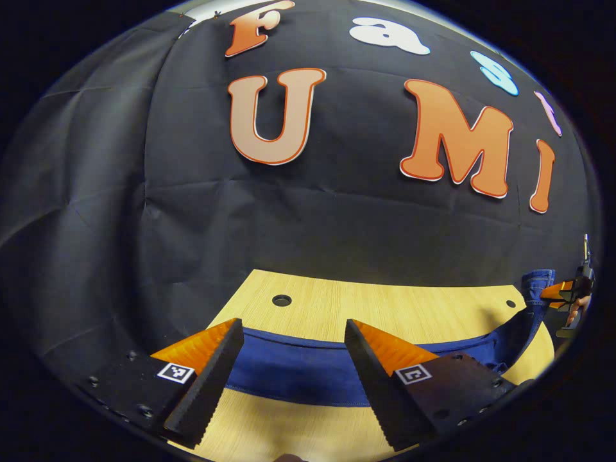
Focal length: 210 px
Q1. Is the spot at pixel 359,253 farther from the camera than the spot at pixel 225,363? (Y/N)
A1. Y

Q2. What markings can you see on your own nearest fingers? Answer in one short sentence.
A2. Each finger has a square black-and-white tag on it.

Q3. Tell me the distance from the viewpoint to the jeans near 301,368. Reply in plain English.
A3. The depth of the jeans near 301,368 is 0.345 meters.

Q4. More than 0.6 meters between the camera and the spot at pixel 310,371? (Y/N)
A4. N

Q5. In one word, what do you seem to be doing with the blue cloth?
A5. Folding

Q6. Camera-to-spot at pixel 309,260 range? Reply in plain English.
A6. Looking through the camera, the spot at pixel 309,260 is about 0.675 meters away.

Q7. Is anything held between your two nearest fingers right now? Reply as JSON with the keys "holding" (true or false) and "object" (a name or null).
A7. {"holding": false, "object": null}

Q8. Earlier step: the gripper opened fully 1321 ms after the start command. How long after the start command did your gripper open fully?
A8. 1321 ms

